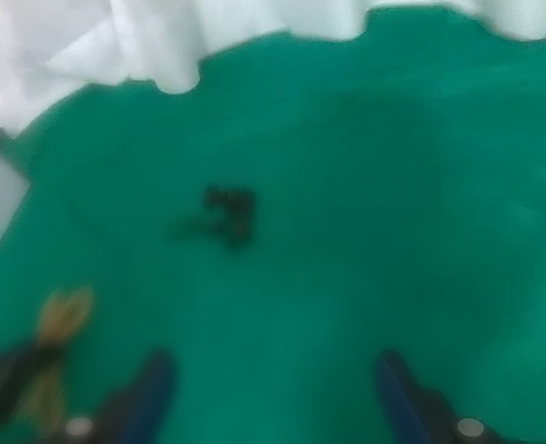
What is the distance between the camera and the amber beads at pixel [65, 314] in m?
0.232

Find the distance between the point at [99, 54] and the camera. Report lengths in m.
0.408

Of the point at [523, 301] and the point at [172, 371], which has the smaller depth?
point at [172, 371]

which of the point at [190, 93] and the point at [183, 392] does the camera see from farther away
point at [190, 93]

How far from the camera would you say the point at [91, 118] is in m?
0.421

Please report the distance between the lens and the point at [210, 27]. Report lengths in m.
0.354

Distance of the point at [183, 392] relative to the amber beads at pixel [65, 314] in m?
0.119

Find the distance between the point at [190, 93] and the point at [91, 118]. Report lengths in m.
0.168

